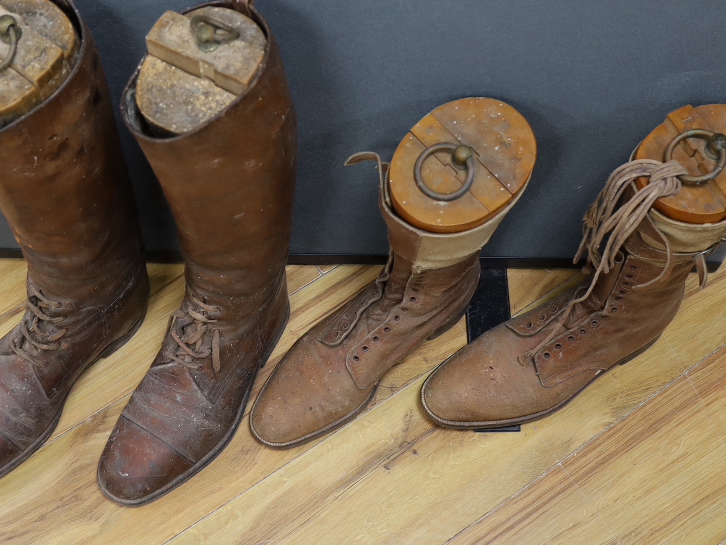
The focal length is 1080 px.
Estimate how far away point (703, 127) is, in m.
0.855
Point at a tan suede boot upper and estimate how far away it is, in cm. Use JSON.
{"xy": [585, 311], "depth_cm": 96.6}
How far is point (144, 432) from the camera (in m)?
0.941
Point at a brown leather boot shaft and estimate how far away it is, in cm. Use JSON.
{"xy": [219, 279], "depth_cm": 90.8}
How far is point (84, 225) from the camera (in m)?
0.884
